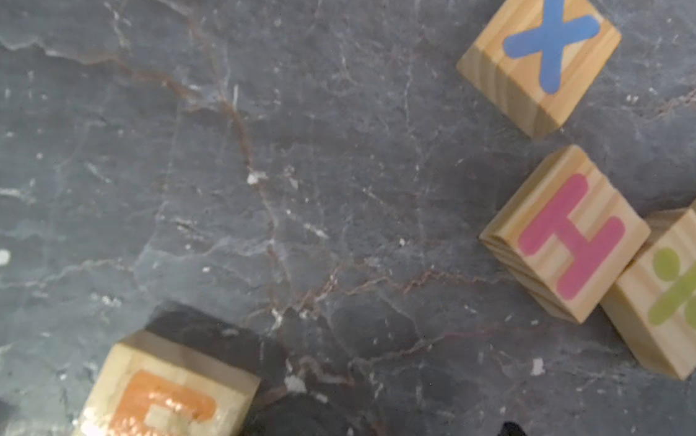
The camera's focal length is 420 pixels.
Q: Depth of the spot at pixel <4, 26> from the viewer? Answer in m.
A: approximately 0.105 m
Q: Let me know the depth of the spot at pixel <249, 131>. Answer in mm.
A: approximately 108 mm
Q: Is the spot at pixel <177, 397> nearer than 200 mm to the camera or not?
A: yes
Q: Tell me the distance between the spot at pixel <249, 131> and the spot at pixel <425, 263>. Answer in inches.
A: approximately 2.2 in
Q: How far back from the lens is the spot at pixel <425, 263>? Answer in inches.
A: approximately 4.3 in
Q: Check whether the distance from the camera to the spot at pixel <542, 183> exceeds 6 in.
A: no
